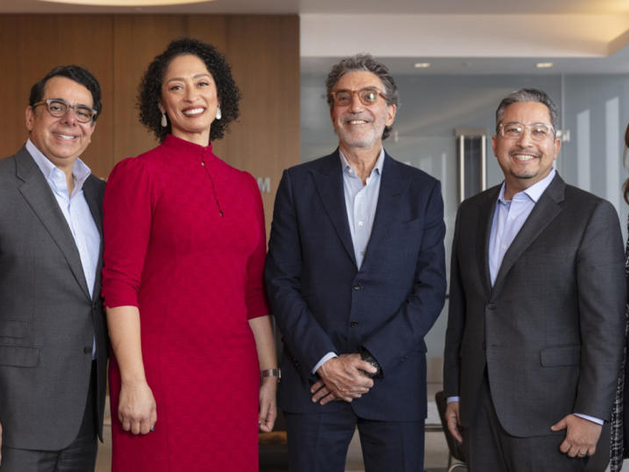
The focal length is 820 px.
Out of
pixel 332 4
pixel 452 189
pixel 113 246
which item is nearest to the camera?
pixel 113 246

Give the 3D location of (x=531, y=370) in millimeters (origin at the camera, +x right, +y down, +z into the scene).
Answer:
(708, 438, 2651)

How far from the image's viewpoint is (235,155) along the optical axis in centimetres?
808

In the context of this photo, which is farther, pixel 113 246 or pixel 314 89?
pixel 314 89

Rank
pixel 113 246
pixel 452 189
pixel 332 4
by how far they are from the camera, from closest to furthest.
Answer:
pixel 113 246 < pixel 332 4 < pixel 452 189

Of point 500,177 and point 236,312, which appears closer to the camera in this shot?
point 236,312

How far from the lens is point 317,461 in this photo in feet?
8.72

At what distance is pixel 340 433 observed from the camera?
8.88 feet

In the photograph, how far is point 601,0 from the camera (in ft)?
24.9

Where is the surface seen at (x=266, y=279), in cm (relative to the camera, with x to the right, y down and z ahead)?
(-16, 15, 279)

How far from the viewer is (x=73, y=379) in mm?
2555

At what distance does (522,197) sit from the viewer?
2805mm

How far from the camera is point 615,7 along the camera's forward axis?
7802mm

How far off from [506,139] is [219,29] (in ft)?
18.8

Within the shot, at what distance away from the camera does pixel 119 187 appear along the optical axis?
2554 millimetres

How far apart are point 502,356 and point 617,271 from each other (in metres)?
0.46

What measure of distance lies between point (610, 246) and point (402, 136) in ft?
21.6

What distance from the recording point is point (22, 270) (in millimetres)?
2498

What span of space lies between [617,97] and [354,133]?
7029mm

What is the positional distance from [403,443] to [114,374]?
94 centimetres

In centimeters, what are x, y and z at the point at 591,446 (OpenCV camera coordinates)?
(88, 67, 258)

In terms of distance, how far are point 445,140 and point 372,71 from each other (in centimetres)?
635
